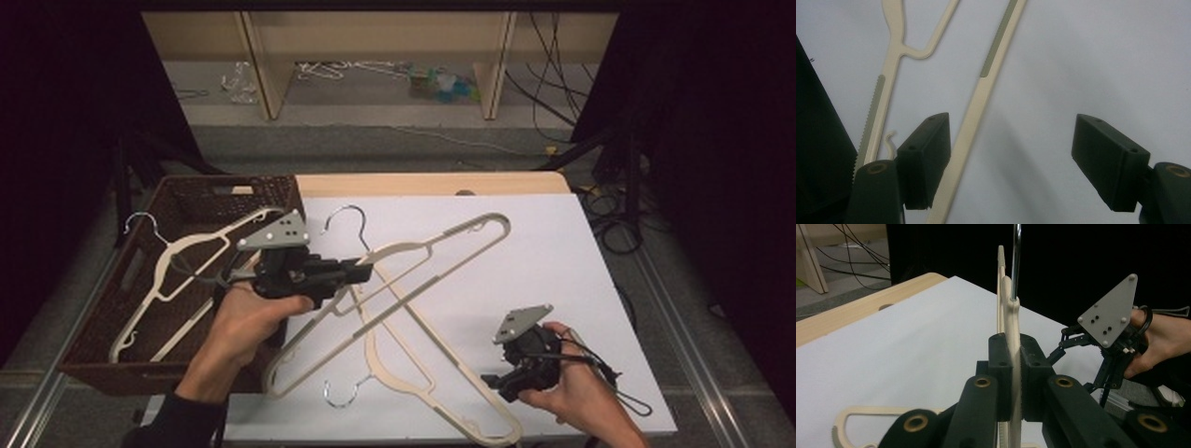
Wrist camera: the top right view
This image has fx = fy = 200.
(1) Of point (x=867, y=168) and point (x=1028, y=88), which has the smaller depth? Return JSON.
Solution: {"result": "point (x=867, y=168)"}
(2) Please report the distance between the lens and point (x=1183, y=126). (in centimetres) Return JSON.
Solution: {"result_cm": 16.7}
(3) What is the Euclidean distance between point (x=1022, y=74) and point (x=1055, y=45), in centimetres? Return JSON.
Solution: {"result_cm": 4.1}
(4) checking depth order, point (x=1167, y=173) or point (x=806, y=111) nearer the camera? Return JSON.
Solution: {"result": "point (x=1167, y=173)"}
(5) Point (x=1022, y=74) is how far from the camera, in centimetres? Return JSON.
Solution: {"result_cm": 16.8}
(6) What depth does the camera see point (x=1055, y=45) at, in centimetres? Return JSON.
Solution: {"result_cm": 17.6}
(7) Not the pixel distance, the real one: how far is point (x=1167, y=173) from point (x=1028, y=88), in centimetres? Return JSON.
Solution: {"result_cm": 11.3}
